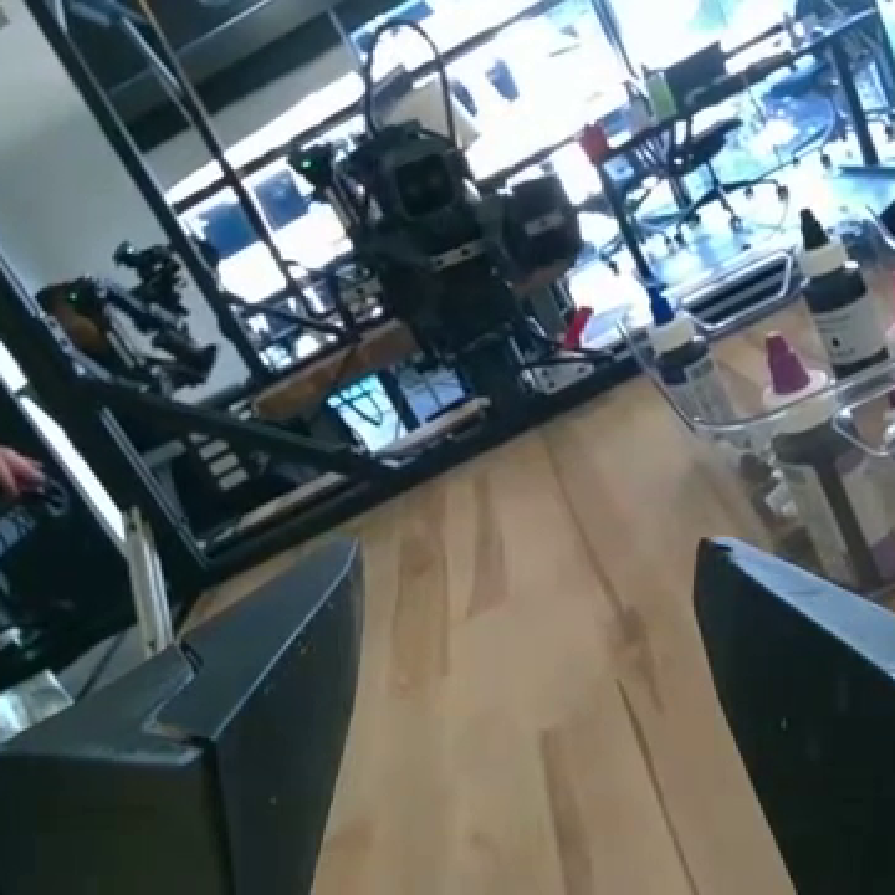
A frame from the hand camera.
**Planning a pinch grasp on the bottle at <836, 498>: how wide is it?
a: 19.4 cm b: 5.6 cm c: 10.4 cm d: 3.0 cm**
d

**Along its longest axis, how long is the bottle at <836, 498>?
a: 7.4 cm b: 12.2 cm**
b

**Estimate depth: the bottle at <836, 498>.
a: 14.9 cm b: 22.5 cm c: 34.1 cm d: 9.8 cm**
c

